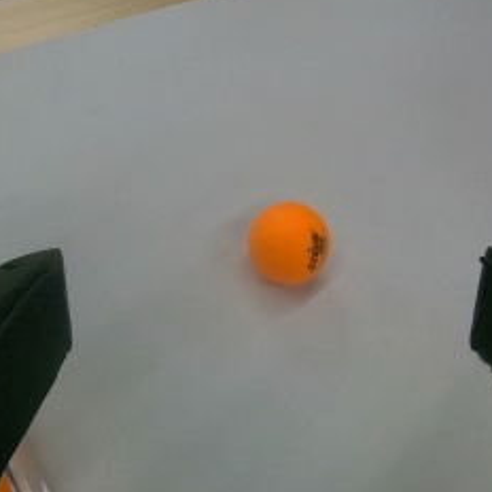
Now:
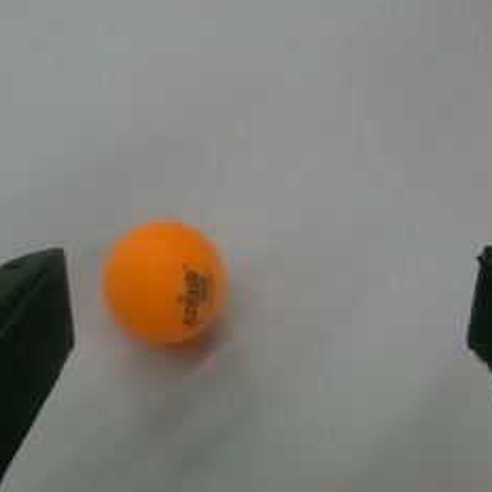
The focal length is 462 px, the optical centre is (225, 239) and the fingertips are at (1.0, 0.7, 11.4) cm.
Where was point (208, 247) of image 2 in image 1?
[322, 219]
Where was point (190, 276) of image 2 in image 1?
[314, 236]
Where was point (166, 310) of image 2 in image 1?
[298, 257]
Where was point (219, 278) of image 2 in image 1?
[328, 241]
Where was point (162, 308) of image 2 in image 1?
[295, 256]
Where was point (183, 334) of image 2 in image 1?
[304, 275]
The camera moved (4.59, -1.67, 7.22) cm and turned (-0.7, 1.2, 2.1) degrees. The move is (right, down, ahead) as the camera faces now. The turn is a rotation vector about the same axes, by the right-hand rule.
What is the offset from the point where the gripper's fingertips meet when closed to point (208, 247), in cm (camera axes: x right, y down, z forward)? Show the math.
In image 1: (322, 219)
Lens distortion: small
Corrected for the turn = (322, 219) rotated by (0.7, -1.2, -2.1) degrees = (311, 210)
Parallax in x = 311 - 208 = 103 px
Pixels from centre = 311 - 225 = 86 px
Depth = (focal length × move right - pixels from centre × move ahead) / parallax = (462 × 4.59 - 86 × 7.22) / 103 = (2120.58 - 620.92) / 103 = 1499.66 / 103 = 14.6 cm
Right of the camera = (x - centre x) × depth / focal length = (208 - 225) × 14.6 / 462 = -0.5 cm
Down from the camera = (y - centre y) × depth / focal length = (247 - 239) × 14.6 / 462 = 0.3 cm
From the fingertips = (right, down, depth) - fingertips = (-0.5, 0.3, 14.6) - (1.0, 0.7, 11.4) = (-1.5, -0.4, 3.2) cm
Between the fingers? no
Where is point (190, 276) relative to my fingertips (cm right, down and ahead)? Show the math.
In image 1: (314, 236)
Lens distortion: small
Corrected for the turn = (314, 236) rotated by (0.7, -1.2, -2.1) degrees = (304, 227)
Parallax in x = 304 - 190 = 114 px
Pixels from centre = 304 - 225 = 79 px
Depth = (focal length × move right - pixels from centre × move ahead) / parallax = (462 × 4.59 - 79 × 7.22) / 114 = (2120.58 - 570.38) / 114 = 1550.2 / 114 = 13.6 cm
Right of the camera = (x - centre x) × depth / focal length = (190 - 225) × 13.6 / 462 = -1.0 cm
Down from the camera = (y - centre y) × depth / focal length = (276 - 239) × 13.6 / 462 = 1.1 cm
From the fingertips = (right, down, depth) - fingertips = (-1.0, 1.1, 13.6) - (1.0, 0.7, 11.4) = (-2.0, 0.4, 2.2) cm
Between the fingers? no
